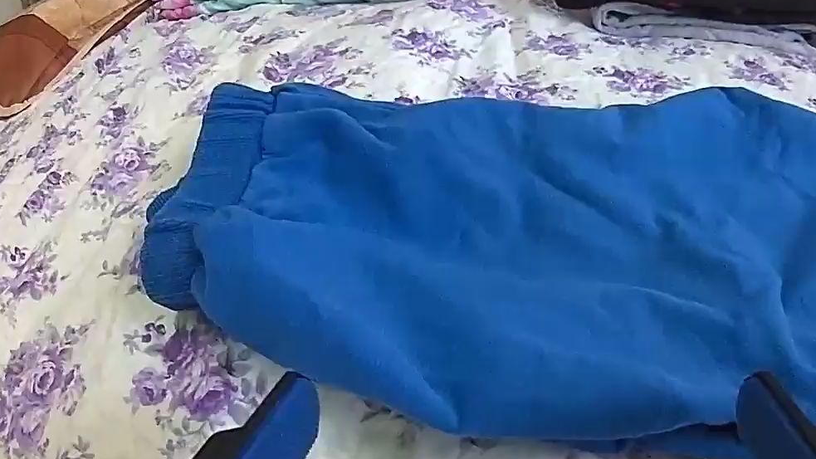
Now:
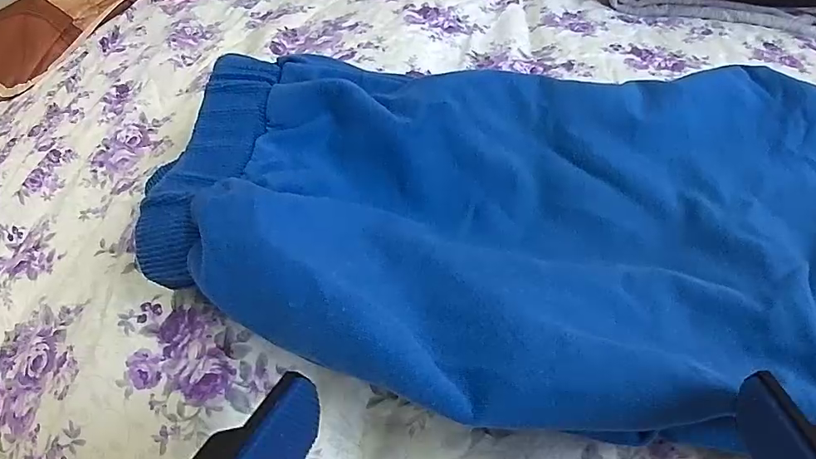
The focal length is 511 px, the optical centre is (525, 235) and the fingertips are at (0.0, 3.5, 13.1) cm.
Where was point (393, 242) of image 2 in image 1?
[383, 265]
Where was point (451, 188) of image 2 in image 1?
[439, 213]
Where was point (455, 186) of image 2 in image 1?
[442, 211]
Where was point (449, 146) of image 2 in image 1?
[436, 172]
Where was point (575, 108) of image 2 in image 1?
[556, 134]
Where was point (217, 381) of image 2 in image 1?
[220, 397]
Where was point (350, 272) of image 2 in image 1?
[343, 294]
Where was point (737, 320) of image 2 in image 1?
[709, 334]
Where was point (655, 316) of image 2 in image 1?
[630, 331]
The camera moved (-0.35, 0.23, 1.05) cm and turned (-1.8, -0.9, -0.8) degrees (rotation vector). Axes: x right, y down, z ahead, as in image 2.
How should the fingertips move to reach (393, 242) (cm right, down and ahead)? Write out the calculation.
Same point in image 1: (383, 265)
Lens distortion: small
Corrected for the turn = (383, 265) rotated by (1.8, 0.9, 0.8) degrees = (391, 247)
Disparity in y = 247 - 242 = 5 px, too small to triangulate
Depth by eye: about 15.3 cm
Right of the camera = (x - centre x) * depth / focal length = (393 - 525) * 15.3 / 511 = -4.0 cm
Down from the camera = (y - centre y) * depth / focal length = (242 - 235) * 15.3 / 511 = 0.2 cm
From the fingertips = (right, down, depth) - fingertips = (-4.0, 0.2, 15.3) - (0.0, 3.5, 13.1) = (-4.0, -3.3, 2.2) cm
Is that point where the fingertips would close? no
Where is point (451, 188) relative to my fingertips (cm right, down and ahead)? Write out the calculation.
Same point in image 1: (439, 213)
Lens distortion: small
Corrected for the turn = (439, 213) rotated by (1.8, 0.9, 0.8) degrees = (448, 196)
Disparity in y = 196 - 188 = 8 px, too small to triangulate
Depth by eye: about 19.7 cm
Right of the camera = (x - centre x) * depth / focal length = (451 - 525) * 19.7 / 511 = -2.9 cm
Down from the camera = (y - centre y) * depth / focal length = (188 - 235) * 19.7 / 511 = -1.8 cm
From the fingertips = (right, down, depth) - fingertips = (-2.9, -1.8, 19.7) - (0.0, 3.5, 13.1) = (-2.9, -5.3, 6.6) cm
Is that point where the fingertips would close? no
